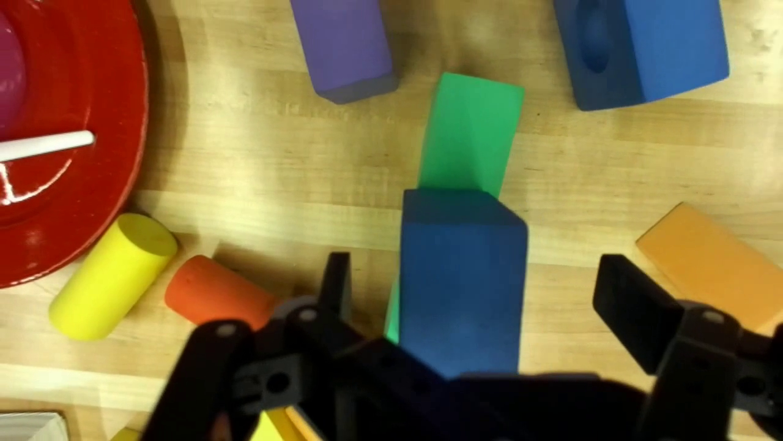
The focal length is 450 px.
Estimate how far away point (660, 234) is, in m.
0.271
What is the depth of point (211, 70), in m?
0.270
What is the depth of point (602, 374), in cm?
29.6
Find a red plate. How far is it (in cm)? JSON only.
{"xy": [66, 187], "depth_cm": 27.7}
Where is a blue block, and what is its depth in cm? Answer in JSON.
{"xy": [645, 45], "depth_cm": 18.5}
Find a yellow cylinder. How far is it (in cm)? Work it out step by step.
Pixel: (134, 250)
Opposite edges: (86, 258), (137, 299)
Size in pixels = √((137 - 86)² + (299 - 258)²) = 65 px
Actual size ≈ 3.7 cm
Distance = focal length × actual size / size in pixels = 450 × 3.7 / 65 = 25.6 cm
